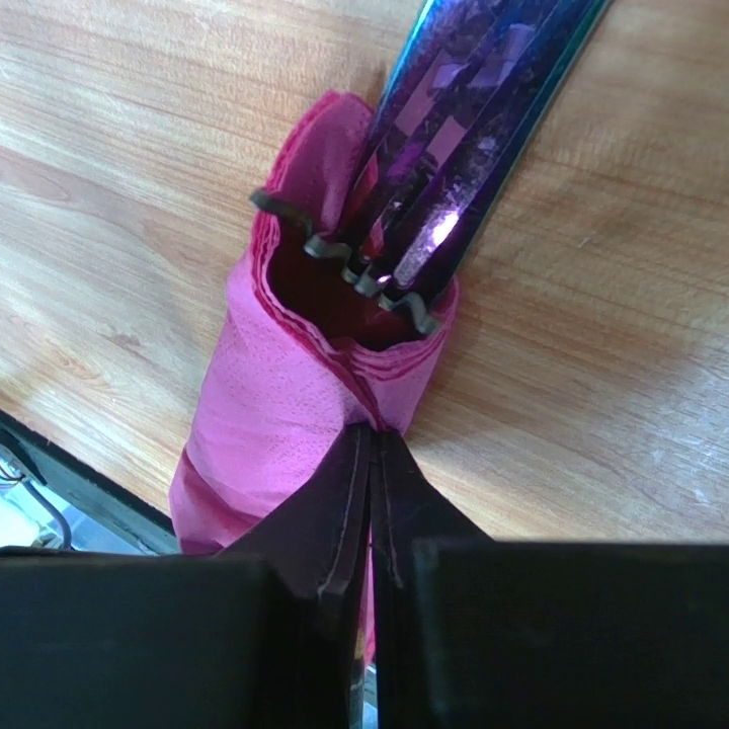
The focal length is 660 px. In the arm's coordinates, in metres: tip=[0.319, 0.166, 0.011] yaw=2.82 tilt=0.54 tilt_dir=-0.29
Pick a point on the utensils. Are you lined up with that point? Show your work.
Utensils: pixel (472, 107)
Going straight down, the gripper lands at: (377, 426)
Offset right in the image ~ 0.016 m
Offset up in the image ~ 0.087 m
Image right, in the arm's axes = (cos(yaw), sin(yaw)) = (cos(2.82), sin(2.82)) = (-0.949, 0.316)
Image up, in the arm's axes = (-sin(yaw), cos(yaw)) = (-0.316, -0.949)
Move = offset right * image right + offset up * image up = 0.016 * (-0.949, 0.316) + 0.087 * (-0.316, -0.949) = (-0.043, -0.078) m
Goal = tip + move = (0.319, 0.166) + (-0.043, -0.078) = (0.276, 0.088) m
Length of the move = sqrt((-0.043)**2 + (-0.078)**2) = 0.089 m
Lined up (within 0.02 m)? 0.089 >= 0.02, so no
